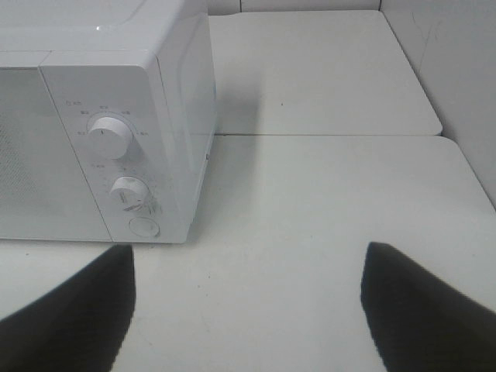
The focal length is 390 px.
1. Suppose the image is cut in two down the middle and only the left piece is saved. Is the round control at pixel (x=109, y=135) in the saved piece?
yes
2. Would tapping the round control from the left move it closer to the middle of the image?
yes
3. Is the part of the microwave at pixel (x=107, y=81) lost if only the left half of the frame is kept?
no
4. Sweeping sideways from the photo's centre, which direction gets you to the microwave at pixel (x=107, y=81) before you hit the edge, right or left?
left
